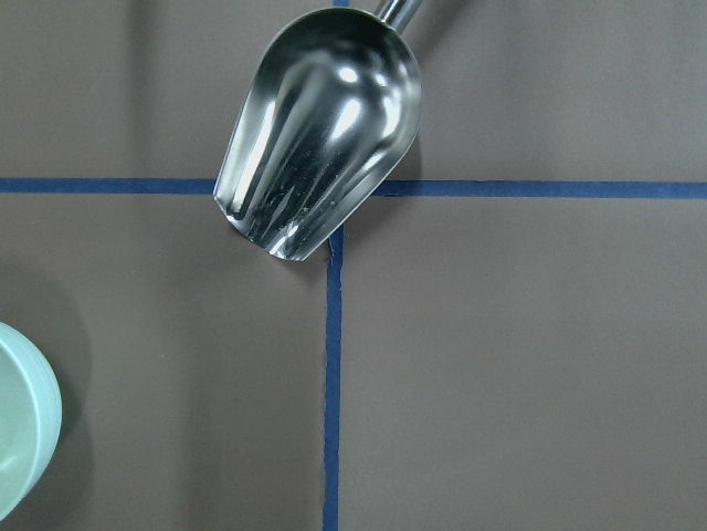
how far away is point <578, 107> from point <682, 402>
In millimetres, please. Roughly is fine. Leave out the unit. 191
Find the depth of point <630, 86>. In millimetres, please. Roughly is fine. Leave out the unit. 310
the depth at point <551, 496>? In millimetres, please. Roughly is fine. Leave out the unit. 320
If you stretched a string from point <111, 334> straight to point <520, 364>, how long would it be? In millimetres, please. Roughly is fine. Leave out the unit. 267
distance from point <551, 496> to point <360, 397>? In millimetres, please. Roughly is fine. Leave out the unit. 134
How far does the camera sit from point <682, 402>? In millimetres, please. Roughly is fine. Leave out the unit. 313
what depth is point <520, 364> at
In millimetres, please. Roughly is fine. Leave out the unit. 319
distance camera point <578, 107>
In millimetres, please. Roughly is fine. Leave out the unit. 313
